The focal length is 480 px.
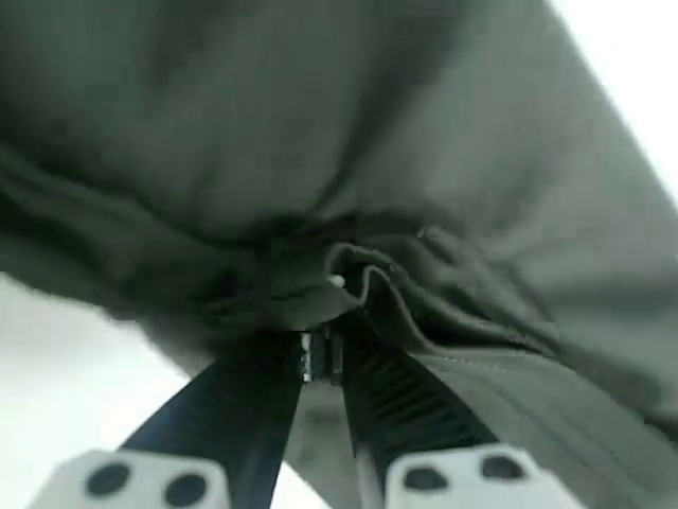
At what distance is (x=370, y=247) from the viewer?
0.132m

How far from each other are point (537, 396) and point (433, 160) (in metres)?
0.084

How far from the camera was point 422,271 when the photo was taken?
0.135 m

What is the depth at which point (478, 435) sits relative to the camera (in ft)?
0.282

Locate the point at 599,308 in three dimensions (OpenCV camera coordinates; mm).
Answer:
(77, 18, 140)

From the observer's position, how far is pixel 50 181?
0.410ft

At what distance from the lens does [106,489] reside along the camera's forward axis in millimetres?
71

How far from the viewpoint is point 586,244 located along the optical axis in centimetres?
13.2

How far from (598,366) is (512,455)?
8.8cm

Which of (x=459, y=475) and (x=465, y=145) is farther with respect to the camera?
(x=465, y=145)

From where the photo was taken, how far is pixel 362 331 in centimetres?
12.4

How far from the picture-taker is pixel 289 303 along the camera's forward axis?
13.0 centimetres

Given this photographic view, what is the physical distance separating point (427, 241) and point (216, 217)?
58mm

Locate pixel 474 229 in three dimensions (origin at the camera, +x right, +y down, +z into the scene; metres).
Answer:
(0.039, -0.005, 0.132)

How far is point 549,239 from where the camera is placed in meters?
0.132

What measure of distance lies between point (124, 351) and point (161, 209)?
48 mm

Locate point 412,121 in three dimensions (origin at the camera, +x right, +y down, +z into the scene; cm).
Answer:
(2.0, -3.1, 11.8)

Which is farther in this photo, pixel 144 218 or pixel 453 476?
pixel 144 218

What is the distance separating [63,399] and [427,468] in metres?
0.126

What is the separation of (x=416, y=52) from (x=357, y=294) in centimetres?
6.2
